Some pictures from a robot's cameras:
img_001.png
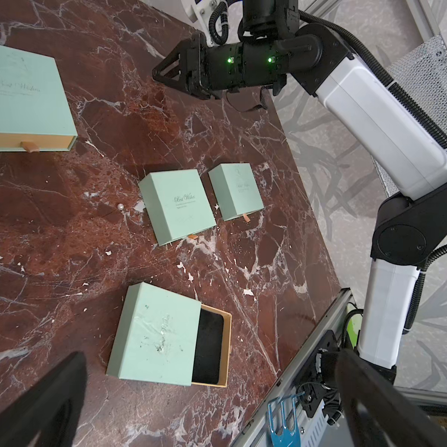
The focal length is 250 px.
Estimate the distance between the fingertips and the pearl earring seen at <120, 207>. 27.5cm.
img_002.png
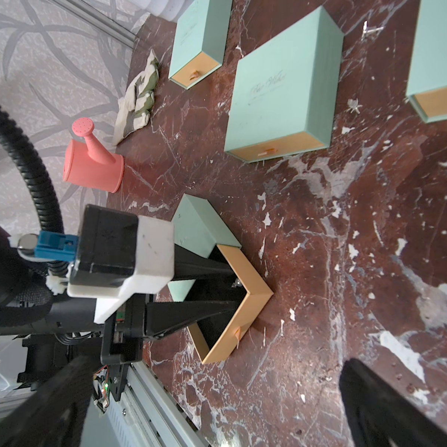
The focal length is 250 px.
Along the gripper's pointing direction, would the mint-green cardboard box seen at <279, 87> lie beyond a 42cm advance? No.
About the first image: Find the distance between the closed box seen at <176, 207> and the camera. 35.1cm.
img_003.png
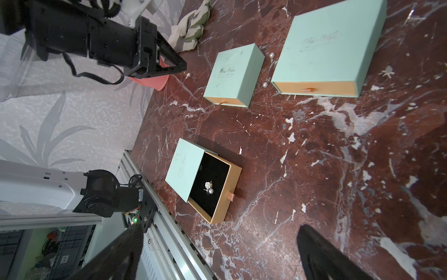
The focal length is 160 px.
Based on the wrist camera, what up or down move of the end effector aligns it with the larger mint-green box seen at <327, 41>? Up by 10.2cm.
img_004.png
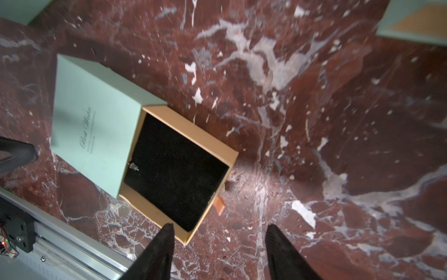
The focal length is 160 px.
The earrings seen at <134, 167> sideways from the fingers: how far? Left by 8.1cm.
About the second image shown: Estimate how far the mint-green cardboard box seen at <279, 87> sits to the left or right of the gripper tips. Right by 5.2cm.
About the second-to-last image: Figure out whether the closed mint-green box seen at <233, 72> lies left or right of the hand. Right.
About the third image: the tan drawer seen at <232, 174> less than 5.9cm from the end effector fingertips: No.
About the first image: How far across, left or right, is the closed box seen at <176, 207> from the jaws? Left by 4.8cm.
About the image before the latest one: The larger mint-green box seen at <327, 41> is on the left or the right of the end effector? Right.
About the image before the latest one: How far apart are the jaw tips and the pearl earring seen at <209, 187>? 17.0cm.
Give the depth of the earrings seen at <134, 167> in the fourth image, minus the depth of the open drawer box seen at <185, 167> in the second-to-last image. -15.1cm.
